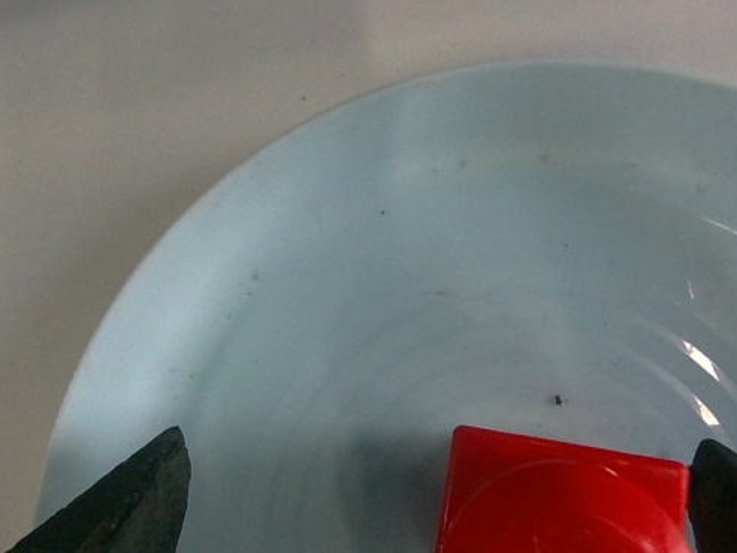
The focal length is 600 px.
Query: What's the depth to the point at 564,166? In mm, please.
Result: Roughly 127 millimeters.
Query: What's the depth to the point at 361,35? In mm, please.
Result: Roughly 156 millimeters.
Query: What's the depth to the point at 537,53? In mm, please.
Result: Roughly 142 millimeters.
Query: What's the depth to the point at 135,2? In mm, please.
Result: Roughly 177 millimeters.
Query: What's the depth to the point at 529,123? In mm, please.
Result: Roughly 125 millimeters.
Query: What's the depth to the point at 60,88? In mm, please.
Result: Roughly 173 millimeters.
